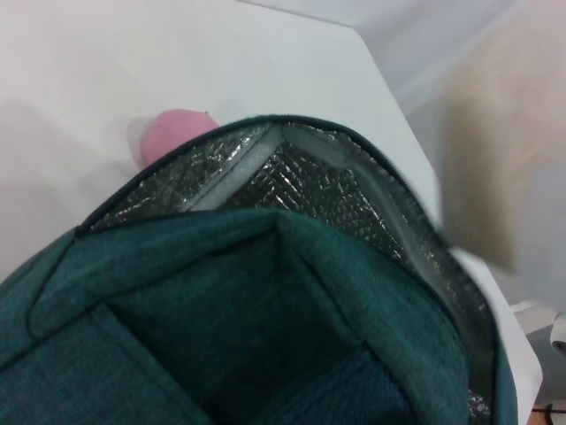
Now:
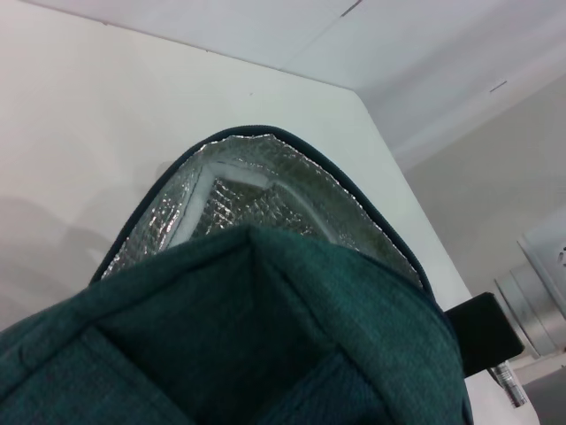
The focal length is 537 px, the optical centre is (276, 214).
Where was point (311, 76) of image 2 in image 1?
[305, 14]
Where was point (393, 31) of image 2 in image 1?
out of view
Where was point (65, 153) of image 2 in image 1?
[19, 113]
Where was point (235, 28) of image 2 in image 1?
out of view
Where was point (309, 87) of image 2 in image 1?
[303, 26]
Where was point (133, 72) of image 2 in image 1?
[100, 16]
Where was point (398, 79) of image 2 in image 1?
[401, 14]
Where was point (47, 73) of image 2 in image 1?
out of view
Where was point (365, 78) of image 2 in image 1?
[365, 14]
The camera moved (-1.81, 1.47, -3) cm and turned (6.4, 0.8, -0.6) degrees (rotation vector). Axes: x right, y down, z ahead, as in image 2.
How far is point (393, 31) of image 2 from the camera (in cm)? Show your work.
In image 1: out of view, so can't triangulate
Depth by eye: about 70.5 cm
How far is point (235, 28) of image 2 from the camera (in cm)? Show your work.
In image 1: out of view, so can't triangulate
Depth by eye: about 54.9 cm
